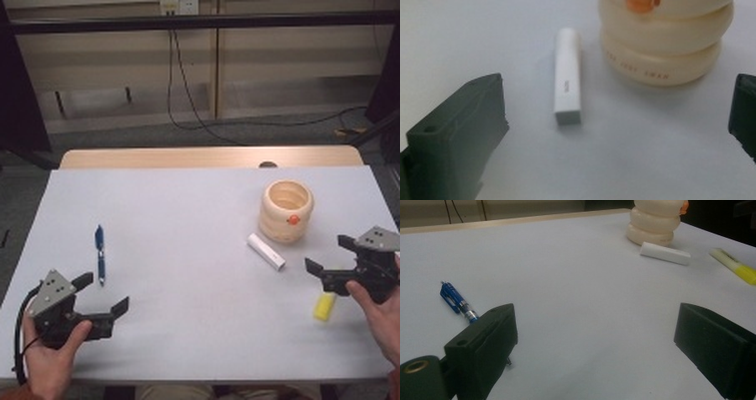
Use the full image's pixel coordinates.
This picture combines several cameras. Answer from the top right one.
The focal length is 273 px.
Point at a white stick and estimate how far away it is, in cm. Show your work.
Pixel: (567, 75)
Edge pixels: (555, 76), (580, 76)
Span in pixels = 580 - 555 = 25 px
Physical span ~ 1.9 cm
Distance = focal length * physical span / span in pixels = 273 * 1.9 / 25 = 20.7 cm
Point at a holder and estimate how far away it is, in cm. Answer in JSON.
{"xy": [669, 3], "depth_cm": 16.1}
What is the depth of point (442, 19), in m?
0.308
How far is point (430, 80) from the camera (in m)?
0.239
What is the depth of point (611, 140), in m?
0.188
